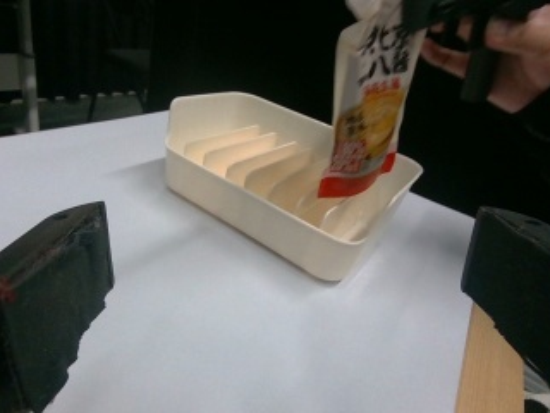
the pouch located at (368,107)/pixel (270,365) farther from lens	the pouch located at (368,107)
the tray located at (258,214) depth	33 cm
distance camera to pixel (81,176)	38 cm
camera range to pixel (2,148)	38 cm
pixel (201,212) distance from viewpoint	38 cm
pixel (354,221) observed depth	38 cm
